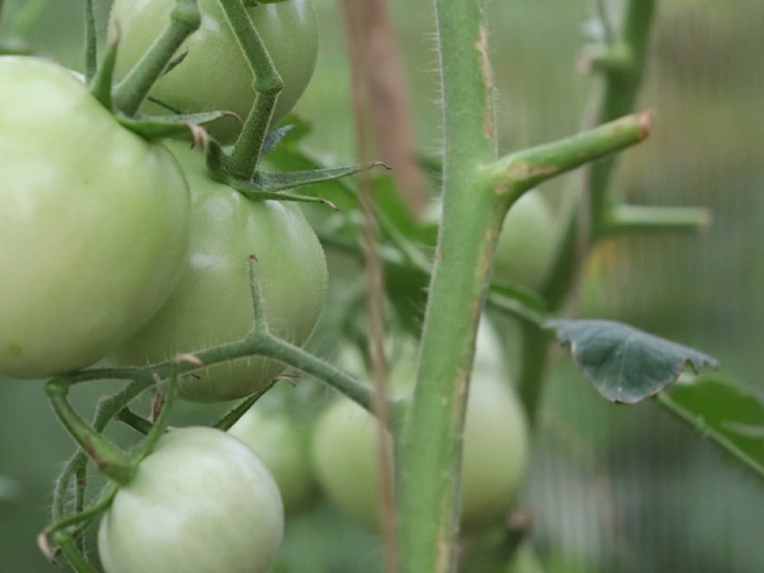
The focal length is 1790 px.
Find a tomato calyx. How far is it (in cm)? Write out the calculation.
Pixel: (278, 179)
Opposite edges: (208, 167), (389, 167)
Apparent size = 389 - 208 = 181 px
True size: about 4.5 cm
Distance from the camera = focal length * true size / apparent size = 1790 * 4.5 / 181 = 44.5 cm
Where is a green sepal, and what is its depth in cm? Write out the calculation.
Pixel: (174, 126)
Opposite edges: (123, 127), (239, 119)
Apparent size = sqrt((239 - 123)^2 + (127 - 119)^2) = 116 px
True size: about 2.6 cm
Distance from the camera = focal length * true size / apparent size = 1790 * 2.6 / 116 = 40.1 cm
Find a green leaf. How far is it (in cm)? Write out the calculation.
Pixel: (625, 358)
Opposite edges: (543, 326), (715, 366)
Apparent size = sqrt((715 - 543)^2 + (366 - 326)^2) = 177 px
True size: about 4.6 cm
Distance from the camera = focal length * true size / apparent size = 1790 * 4.6 / 177 = 46.5 cm
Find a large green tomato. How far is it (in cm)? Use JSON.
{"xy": [29, 220], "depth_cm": 38.4}
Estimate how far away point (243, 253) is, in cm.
43.4
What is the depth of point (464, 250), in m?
0.400
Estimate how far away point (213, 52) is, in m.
0.448
